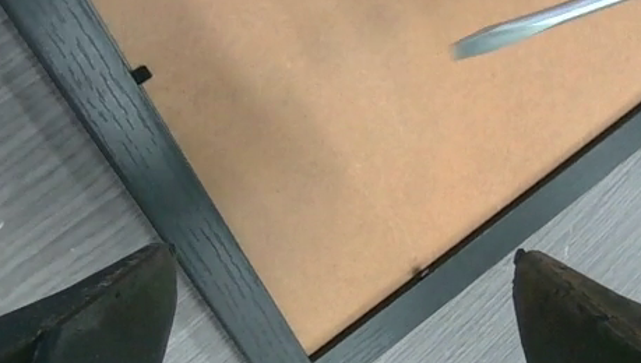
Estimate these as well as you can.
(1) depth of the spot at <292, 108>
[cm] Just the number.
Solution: 19.7
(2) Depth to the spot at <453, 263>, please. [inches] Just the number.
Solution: 9.4
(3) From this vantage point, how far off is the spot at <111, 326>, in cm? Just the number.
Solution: 11.0
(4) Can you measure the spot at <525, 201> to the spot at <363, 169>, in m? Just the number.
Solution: 0.079
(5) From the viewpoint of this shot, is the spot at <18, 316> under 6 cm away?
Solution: no
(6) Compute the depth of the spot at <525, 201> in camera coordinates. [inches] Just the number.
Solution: 9.8
